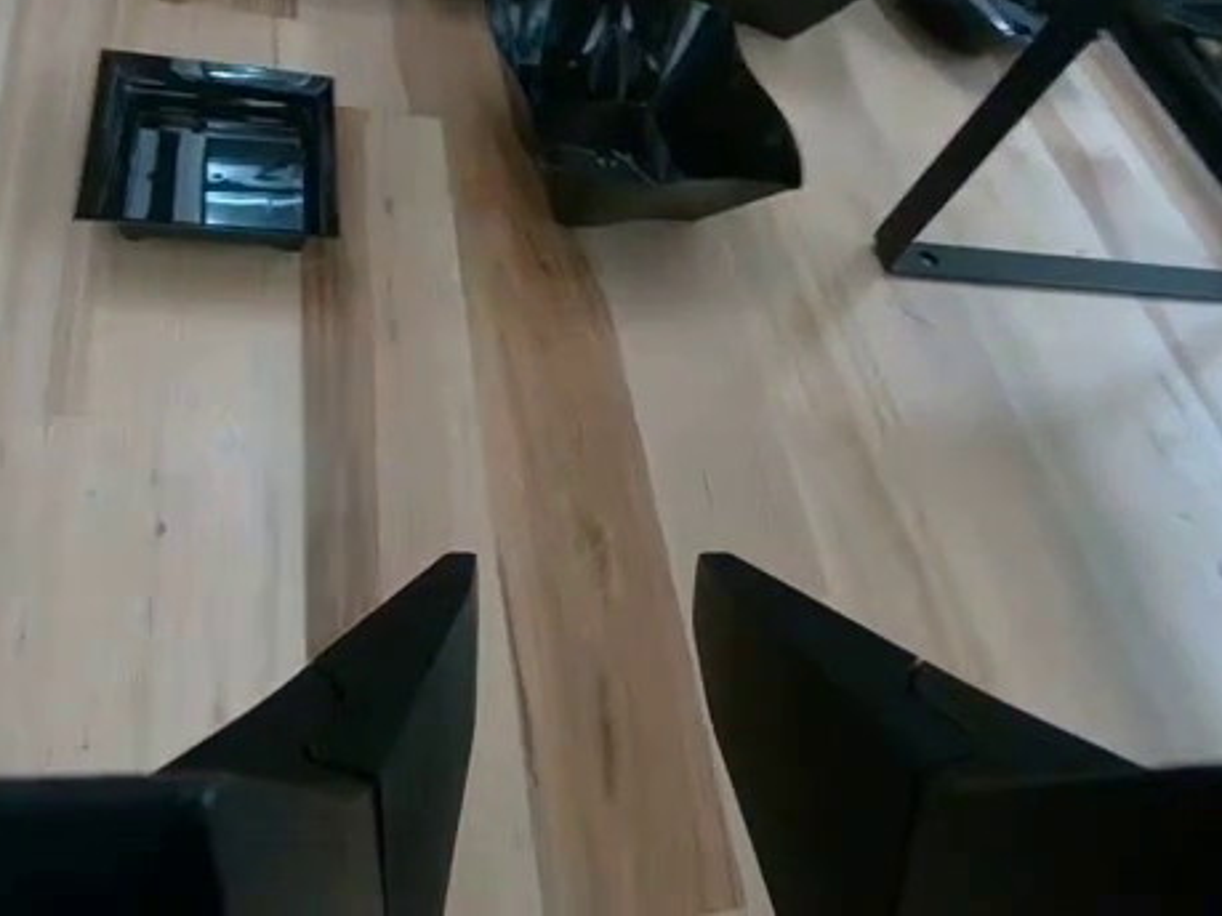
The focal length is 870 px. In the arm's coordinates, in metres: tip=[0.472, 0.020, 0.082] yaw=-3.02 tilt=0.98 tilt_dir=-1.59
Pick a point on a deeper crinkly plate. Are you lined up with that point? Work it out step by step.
Deeper crinkly plate: pixel (640, 105)
Going straight down, the gripper lands at: (479, 760)
Gap right in the image ≈ 0.045 m
Gap up in the image ≈ 0.214 m
Image right, in the arm's axes = (cos(yaw), sin(yaw)) = (cos(-3.02), sin(-3.02)) = (-0.993, -0.121)
Image up, in the arm's axes = (-sin(yaw), cos(yaw)) = (0.121, -0.993)
Move = gap right · image right + gap up · image up = 0.045 · (-0.993, -0.121) + 0.214 · (0.121, -0.993) = (-0.019, -0.218) m
Target = tip + move = (0.472, 0.020) + (-0.019, -0.218) = (0.453, -0.198) m
Distance to move = √((-0.019)² + (-0.218)²) = 0.219 m
Lined up (within 0.02 m)? 0.219 ≥ 0.02, so no
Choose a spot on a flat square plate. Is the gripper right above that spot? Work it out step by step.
Flat square plate: pixel (208, 142)
Going straight down, the gripper lands at: (479, 760)
Gap right in the image ≈ -0.083 m
Gap up in the image ≈ 0.151 m
Image right, in the arm's axes = (cos(yaw), sin(yaw)) = (cos(-3.02), sin(-3.02)) = (-0.993, -0.121)
Image up, in the arm's axes = (-sin(yaw), cos(yaw)) = (0.121, -0.993)
Move = gap right · image right + gap up · image up = -0.083 · (-0.993, -0.121) + 0.151 · (0.121, -0.993) = (0.101, -0.140) m
Target = tip + move = (0.472, 0.020) + (0.101, -0.140) = (0.573, -0.120) m
Distance to move = √(0.101² + (-0.140)²) = 0.173 m
Lined up (within 0.02 m)? 0.173 ≥ 0.02, so no
